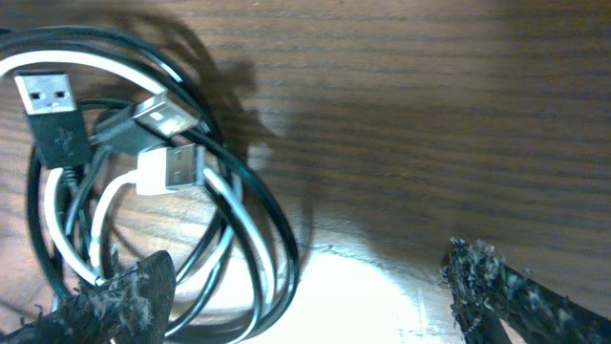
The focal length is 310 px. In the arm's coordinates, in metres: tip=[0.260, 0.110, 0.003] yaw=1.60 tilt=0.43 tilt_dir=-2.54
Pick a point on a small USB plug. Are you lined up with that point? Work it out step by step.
Small USB plug: pixel (53, 116)
Spot straight below the gripper: (313, 265)
Error right in the picture ≈ -0.079 m
Error up in the picture ≈ 0.051 m
Picture right, in the arm's axes = (cos(yaw), sin(yaw)) = (cos(1.60), sin(1.60)) = (-0.029, 1.000)
Picture up, in the arm's axes = (-sin(yaw), cos(yaw)) = (-1.000, -0.029)
Move = error right · picture right + error up · picture up = -0.079 · (-0.029, 1.000) + 0.051 · (-1.000, -0.029) = (-0.049, -0.080) m
New position = tip + move = (0.260, 0.110) + (-0.049, -0.080) = (0.211, 0.030) m
Length of the move = √((-0.049)² + (-0.080)²) = 0.094 m
Lined up (within 0.02 m)? 0.094 ≥ 0.02, so no
